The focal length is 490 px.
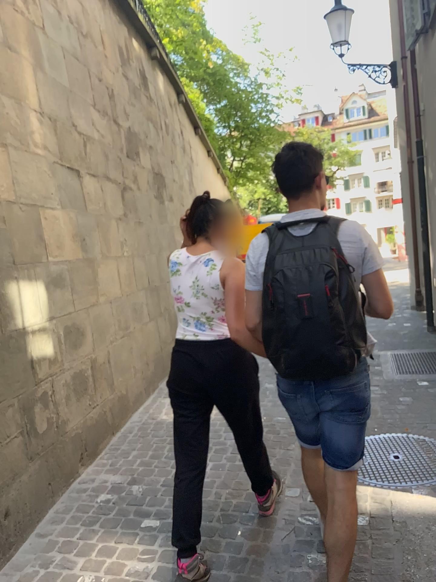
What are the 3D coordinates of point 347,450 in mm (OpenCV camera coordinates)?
(460, 574, 1747)

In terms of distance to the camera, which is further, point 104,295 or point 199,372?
point 104,295

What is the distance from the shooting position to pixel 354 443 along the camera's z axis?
1758mm

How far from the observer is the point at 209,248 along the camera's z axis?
7.00ft

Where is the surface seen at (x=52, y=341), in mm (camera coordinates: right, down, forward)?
(-1024, 318, 3004)

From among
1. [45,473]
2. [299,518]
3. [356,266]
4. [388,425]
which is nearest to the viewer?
[356,266]

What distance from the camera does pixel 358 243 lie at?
5.66ft

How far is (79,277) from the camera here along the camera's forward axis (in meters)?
3.48

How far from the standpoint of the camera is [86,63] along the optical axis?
4289 mm

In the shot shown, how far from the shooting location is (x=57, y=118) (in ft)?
11.3

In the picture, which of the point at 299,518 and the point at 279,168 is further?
the point at 299,518

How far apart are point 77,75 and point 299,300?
3.34 meters

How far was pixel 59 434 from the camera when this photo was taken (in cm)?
295

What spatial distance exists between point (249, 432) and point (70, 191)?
2.21m

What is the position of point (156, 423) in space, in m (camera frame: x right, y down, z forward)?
(-0.50, 1.08, 3.96)

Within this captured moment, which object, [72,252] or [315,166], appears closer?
[315,166]

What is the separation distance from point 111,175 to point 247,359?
2905 millimetres

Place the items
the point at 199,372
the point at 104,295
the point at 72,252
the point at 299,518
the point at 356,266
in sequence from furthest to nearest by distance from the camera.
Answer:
the point at 104,295
the point at 72,252
the point at 299,518
the point at 199,372
the point at 356,266

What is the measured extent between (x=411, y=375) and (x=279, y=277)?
3.40 metres

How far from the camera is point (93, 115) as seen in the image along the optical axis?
166 inches

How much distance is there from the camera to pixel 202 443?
2.13 meters

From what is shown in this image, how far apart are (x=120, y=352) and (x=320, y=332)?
2943mm

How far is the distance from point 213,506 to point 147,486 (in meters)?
0.47
